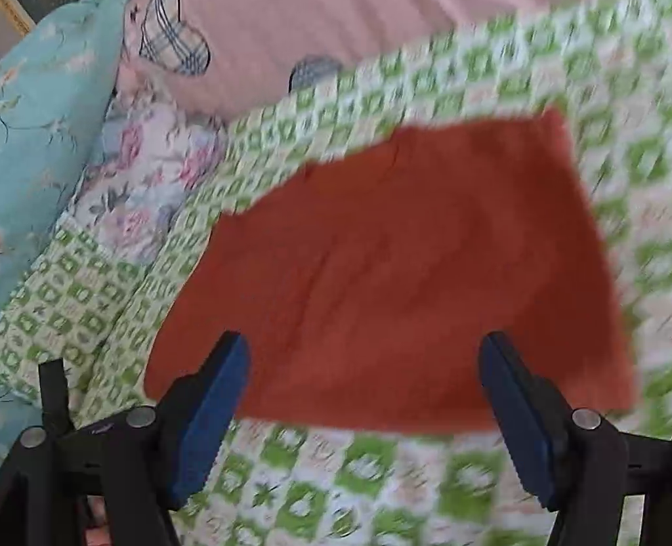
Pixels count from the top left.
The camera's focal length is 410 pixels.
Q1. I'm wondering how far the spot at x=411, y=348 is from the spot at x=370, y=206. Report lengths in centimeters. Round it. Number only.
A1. 18

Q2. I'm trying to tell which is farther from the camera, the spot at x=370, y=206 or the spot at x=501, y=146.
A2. spot at x=370, y=206

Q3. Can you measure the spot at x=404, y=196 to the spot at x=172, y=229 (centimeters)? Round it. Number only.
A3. 53

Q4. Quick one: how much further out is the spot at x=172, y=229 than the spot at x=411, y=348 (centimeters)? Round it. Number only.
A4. 46

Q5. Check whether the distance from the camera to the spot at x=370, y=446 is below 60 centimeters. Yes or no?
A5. Yes.

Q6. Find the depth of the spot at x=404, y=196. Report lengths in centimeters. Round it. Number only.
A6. 40

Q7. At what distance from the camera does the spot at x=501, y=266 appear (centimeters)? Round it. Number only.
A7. 29

